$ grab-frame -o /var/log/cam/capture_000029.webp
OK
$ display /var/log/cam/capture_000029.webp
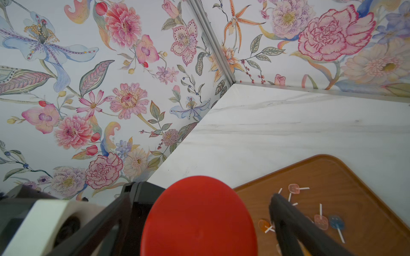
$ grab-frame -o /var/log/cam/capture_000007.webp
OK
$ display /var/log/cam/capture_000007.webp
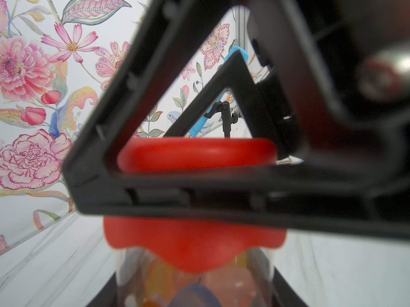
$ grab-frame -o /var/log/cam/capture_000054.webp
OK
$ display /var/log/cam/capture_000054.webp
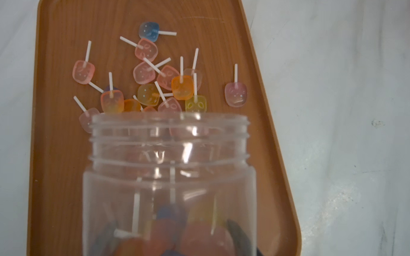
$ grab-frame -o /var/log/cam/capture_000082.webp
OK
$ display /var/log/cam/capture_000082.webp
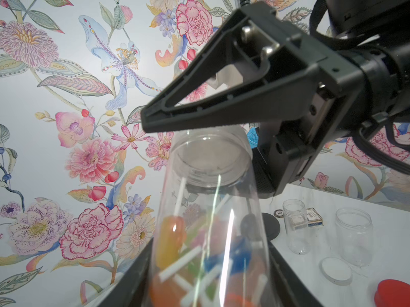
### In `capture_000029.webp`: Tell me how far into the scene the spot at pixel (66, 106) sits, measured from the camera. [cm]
50.5 centimeters or so.

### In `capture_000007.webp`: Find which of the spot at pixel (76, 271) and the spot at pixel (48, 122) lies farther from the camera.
The spot at pixel (48, 122), by depth.

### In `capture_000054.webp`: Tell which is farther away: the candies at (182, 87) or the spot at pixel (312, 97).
The spot at pixel (312, 97) is further away.

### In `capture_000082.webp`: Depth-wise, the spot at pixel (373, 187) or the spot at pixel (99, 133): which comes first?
Should be the spot at pixel (99, 133).

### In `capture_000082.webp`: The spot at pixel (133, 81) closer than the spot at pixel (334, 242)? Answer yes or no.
No.

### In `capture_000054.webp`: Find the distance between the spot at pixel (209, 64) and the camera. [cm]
Its depth is about 20.7 centimeters.

